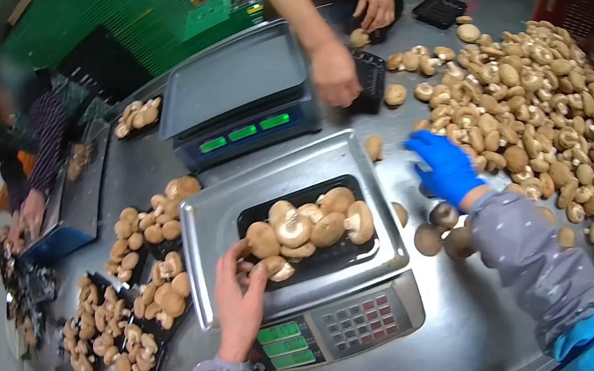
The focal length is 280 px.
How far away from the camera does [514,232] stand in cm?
23.2

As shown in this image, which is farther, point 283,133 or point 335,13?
point 335,13

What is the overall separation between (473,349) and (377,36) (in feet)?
2.52

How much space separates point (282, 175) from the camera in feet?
1.52

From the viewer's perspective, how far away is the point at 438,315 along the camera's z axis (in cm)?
39.6

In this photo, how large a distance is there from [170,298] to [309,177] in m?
0.36

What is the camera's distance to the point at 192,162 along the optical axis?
61.7 cm

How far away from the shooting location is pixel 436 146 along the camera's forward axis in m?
0.35

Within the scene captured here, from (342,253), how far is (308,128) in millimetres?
308

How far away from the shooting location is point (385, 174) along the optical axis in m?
0.52

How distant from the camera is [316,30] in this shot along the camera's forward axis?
45.0 cm

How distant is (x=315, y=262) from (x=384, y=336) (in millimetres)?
166

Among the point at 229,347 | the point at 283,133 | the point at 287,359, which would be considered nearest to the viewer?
the point at 229,347

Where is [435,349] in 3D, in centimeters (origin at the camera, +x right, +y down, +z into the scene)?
(23.4, 28.0, 37.3)

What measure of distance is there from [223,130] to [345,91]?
26.0cm

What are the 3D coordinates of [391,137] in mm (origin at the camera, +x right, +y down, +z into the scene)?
(191, -101, 543)

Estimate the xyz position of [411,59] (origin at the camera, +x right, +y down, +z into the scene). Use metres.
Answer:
(0.264, -0.312, 0.581)

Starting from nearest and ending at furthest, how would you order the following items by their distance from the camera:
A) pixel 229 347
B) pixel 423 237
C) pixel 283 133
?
pixel 229 347 < pixel 423 237 < pixel 283 133

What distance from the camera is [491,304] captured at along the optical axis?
366 mm

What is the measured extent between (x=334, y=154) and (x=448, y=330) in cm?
36.3

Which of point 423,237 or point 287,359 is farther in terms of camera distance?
point 423,237

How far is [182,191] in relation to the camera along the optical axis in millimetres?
570

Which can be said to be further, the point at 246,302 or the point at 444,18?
the point at 444,18
